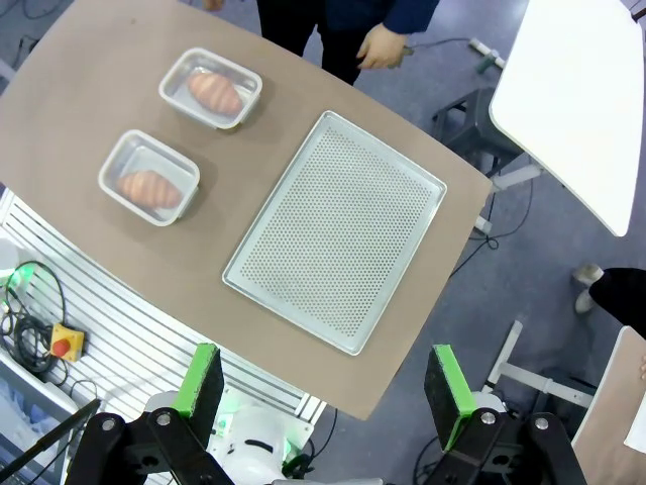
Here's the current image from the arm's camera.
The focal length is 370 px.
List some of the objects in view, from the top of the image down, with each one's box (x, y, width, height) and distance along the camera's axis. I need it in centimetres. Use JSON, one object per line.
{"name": "white table", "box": [490, 0, 154, 236], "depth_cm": 83.4}
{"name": "clear plastic container", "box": [158, 47, 104, 82], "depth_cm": 66.2}
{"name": "brown croissant", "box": [188, 73, 54, 42], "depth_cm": 70.0}
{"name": "black stool", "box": [431, 88, 93, 89], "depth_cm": 130.7}
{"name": "perforated metal tray", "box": [223, 111, 223, 244], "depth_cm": 71.2}
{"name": "clear plastic container", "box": [98, 129, 102, 97], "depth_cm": 66.1}
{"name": "brown croissant", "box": [117, 171, 65, 38], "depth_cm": 63.0}
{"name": "white table", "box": [0, 189, 326, 260], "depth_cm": 77.8}

